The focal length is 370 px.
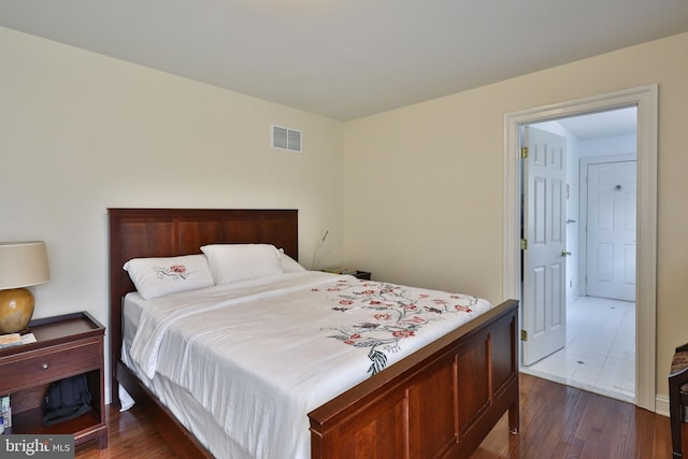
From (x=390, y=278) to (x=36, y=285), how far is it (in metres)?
2.91

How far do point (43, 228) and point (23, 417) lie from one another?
1.12m

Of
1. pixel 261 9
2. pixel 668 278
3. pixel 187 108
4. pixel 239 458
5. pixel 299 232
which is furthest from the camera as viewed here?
pixel 299 232

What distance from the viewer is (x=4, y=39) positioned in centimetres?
216

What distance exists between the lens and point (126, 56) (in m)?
2.54

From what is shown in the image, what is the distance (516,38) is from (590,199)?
4371 mm

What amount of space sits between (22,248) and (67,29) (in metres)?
1.32

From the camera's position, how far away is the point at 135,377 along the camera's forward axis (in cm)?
224

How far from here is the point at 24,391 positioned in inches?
86.1

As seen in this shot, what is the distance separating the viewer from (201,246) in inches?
117

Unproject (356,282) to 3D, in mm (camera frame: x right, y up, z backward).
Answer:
(97, -413, -2869)

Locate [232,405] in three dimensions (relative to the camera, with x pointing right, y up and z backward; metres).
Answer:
(-0.42, -0.66, -1.37)

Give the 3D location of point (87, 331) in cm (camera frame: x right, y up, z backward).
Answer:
(-145, -58, -206)

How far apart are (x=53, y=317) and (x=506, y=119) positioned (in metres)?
3.58

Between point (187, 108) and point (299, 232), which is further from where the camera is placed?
point (299, 232)

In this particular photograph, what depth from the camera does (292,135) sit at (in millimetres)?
3773

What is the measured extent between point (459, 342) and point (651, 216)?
1.78 metres

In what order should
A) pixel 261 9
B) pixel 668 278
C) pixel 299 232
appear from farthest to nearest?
pixel 299 232, pixel 668 278, pixel 261 9

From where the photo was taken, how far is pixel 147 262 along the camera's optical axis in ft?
8.30

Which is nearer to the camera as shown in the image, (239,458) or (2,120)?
(239,458)

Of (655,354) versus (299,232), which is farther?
(299,232)

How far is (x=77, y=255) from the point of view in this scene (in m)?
2.45

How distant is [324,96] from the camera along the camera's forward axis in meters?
3.39
